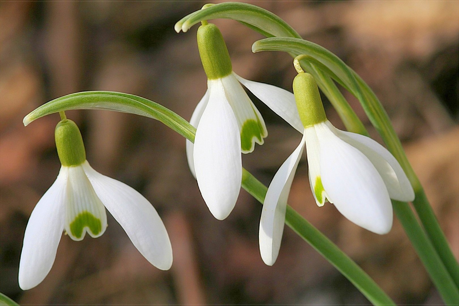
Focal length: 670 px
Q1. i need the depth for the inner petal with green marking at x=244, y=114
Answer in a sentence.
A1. The scene depth at the inner petal with green marking at x=244, y=114 is 118 mm.

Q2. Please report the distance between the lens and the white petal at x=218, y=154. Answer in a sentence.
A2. The white petal at x=218, y=154 has a depth from the camera of 107 mm.

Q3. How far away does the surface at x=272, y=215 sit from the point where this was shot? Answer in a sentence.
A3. Along the camera's viewing axis, the surface at x=272, y=215 is 109 mm out.

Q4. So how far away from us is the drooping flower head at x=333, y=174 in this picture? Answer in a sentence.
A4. The camera is separated from the drooping flower head at x=333, y=174 by 103 mm.

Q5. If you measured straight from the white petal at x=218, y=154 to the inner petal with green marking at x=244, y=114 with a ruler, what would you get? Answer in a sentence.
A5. The distance of the white petal at x=218, y=154 from the inner petal with green marking at x=244, y=114 is about 14 mm.

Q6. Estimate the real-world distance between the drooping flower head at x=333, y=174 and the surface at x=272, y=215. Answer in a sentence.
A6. Measured point to point, the drooping flower head at x=333, y=174 and the surface at x=272, y=215 are 13 mm apart.

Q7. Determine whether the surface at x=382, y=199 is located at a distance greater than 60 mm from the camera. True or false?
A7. True

